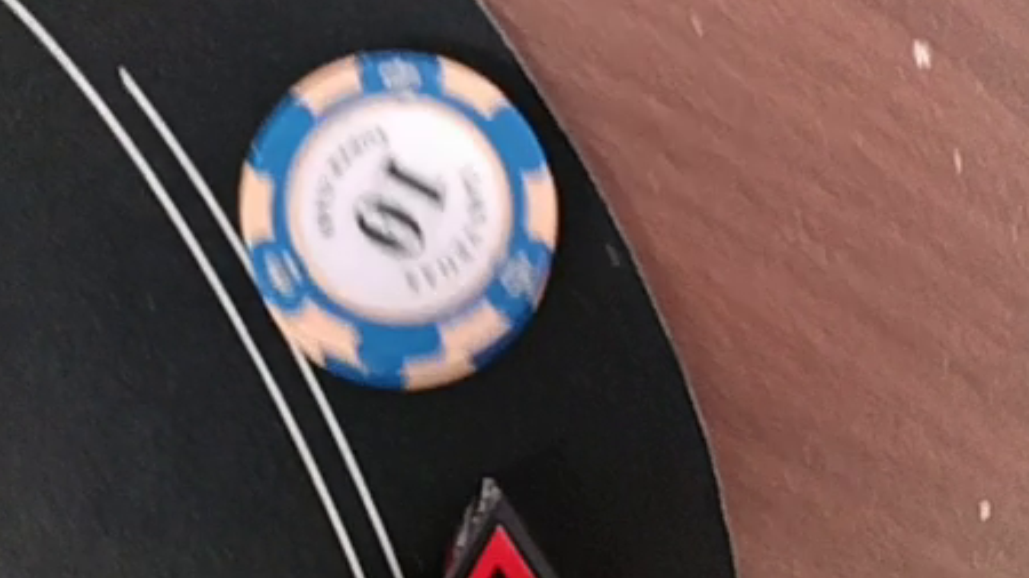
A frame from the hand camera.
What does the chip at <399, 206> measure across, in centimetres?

4.0 cm

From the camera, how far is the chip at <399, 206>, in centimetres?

9.7 cm

